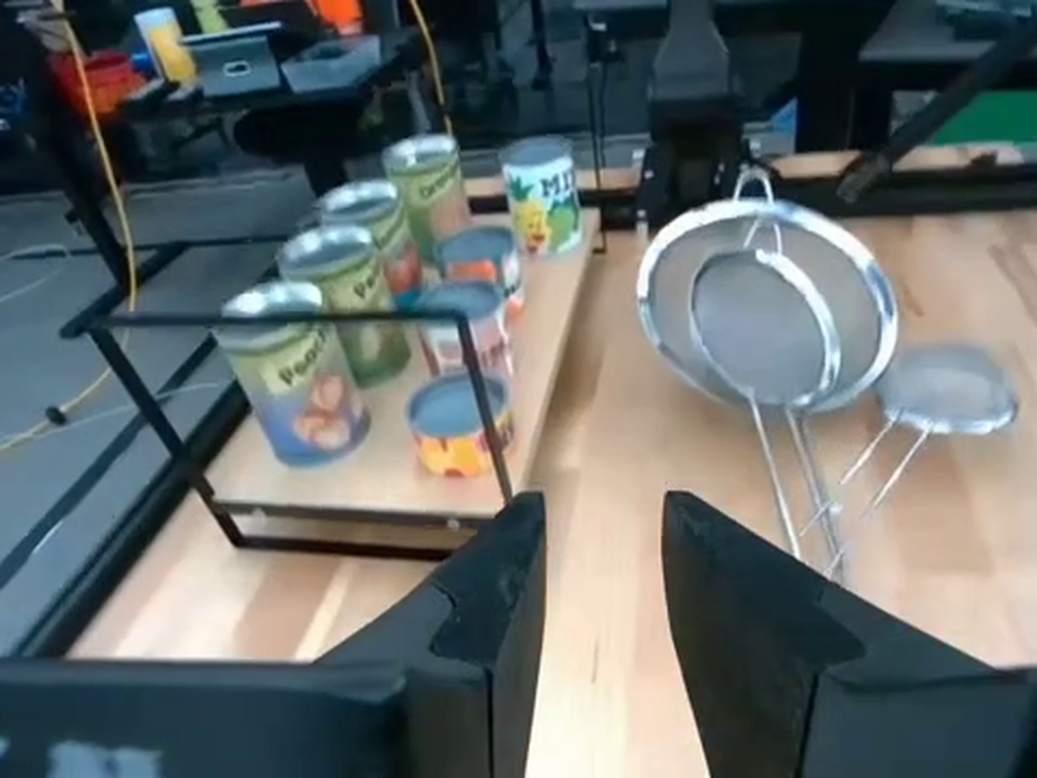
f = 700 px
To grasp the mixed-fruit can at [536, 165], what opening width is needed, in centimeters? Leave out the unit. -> 6.0
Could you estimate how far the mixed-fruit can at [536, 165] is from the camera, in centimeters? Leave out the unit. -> 58.9
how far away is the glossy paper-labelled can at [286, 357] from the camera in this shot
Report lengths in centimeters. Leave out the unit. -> 40.4
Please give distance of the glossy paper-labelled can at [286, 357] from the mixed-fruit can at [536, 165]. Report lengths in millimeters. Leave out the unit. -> 291
